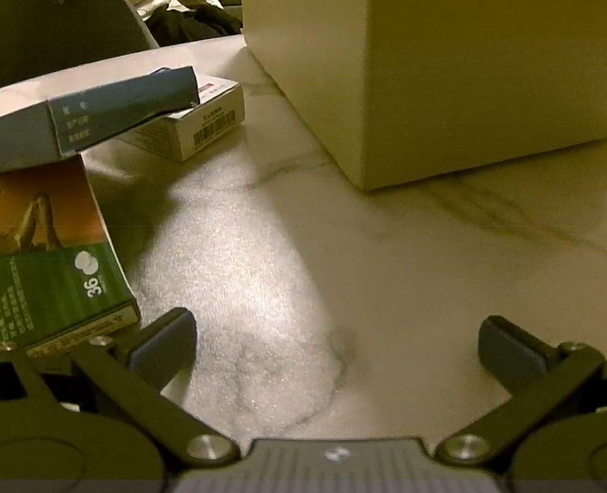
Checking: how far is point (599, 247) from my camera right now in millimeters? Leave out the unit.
182
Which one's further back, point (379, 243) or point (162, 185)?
point (162, 185)
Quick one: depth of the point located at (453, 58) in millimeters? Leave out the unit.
175
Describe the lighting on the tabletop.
Dim, with a bright glare patch
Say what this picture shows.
A gripper with two dark fingers reaches over a marble-patterned surface with a few small printed boxes on the left and a large plain box at the back.
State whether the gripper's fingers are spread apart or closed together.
The gripper's fingers are spread apart.
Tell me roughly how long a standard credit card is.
A standard credit card is about 8.6 centimetres long.
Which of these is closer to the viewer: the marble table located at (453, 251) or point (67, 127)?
point (67, 127)
